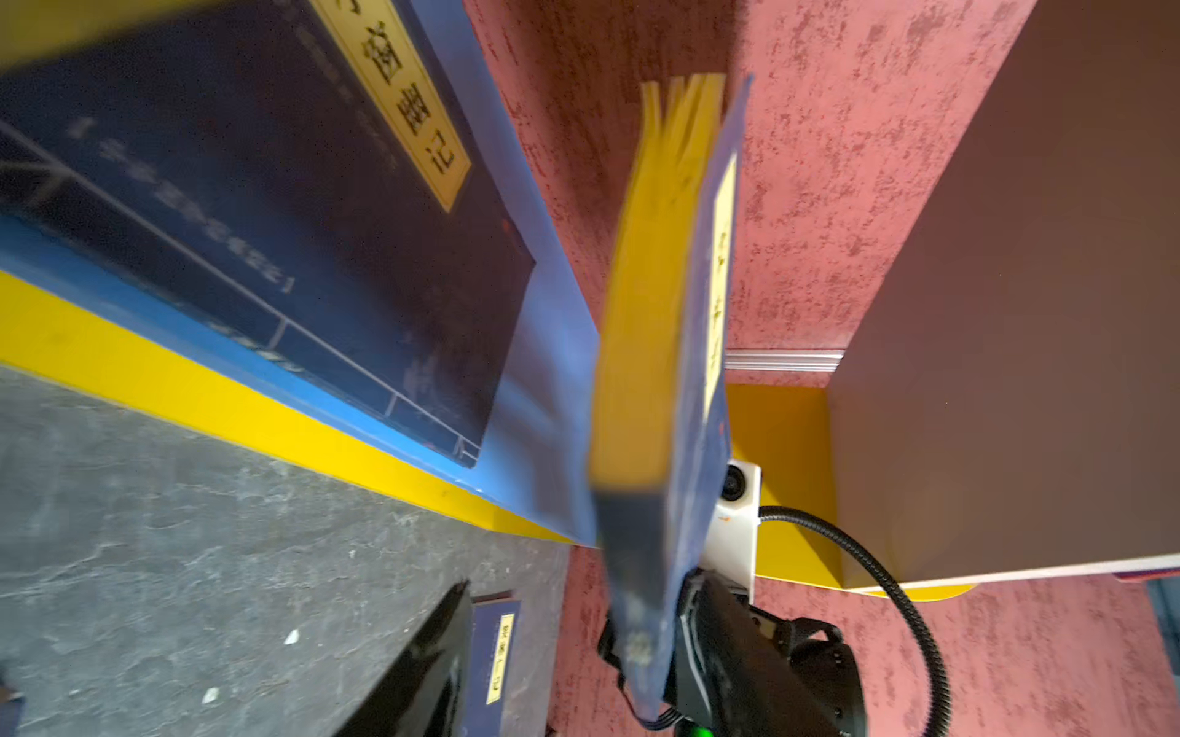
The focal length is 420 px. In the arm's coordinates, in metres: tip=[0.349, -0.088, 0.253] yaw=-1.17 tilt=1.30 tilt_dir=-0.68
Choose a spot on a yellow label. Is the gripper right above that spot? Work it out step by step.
Yellow label: at (366, 26)
Spot straight below the gripper: (270, 552)
Gap right in the picture ≈ 0.021 m
Gap up in the picture ≈ 0.156 m
Picture right, in the arm's axes = (cos(yaw), sin(yaw)) = (cos(-1.17), sin(-1.17)) = (0.390, -0.921)
Picture up, in the arm's axes = (-sin(yaw), cos(yaw)) = (0.921, 0.390)
Move = gap right × picture right + gap up × picture up = 0.021 × (0.390, -0.921) + 0.156 × (0.921, 0.390) = (0.152, 0.041) m
Target = tip + move = (0.349, -0.088) + (0.152, 0.041) = (0.501, -0.047) m
Distance to move = √(0.152² + 0.041²) = 0.157 m
Lined up (within 0.02 m)? 0.157 ≥ 0.02, so no
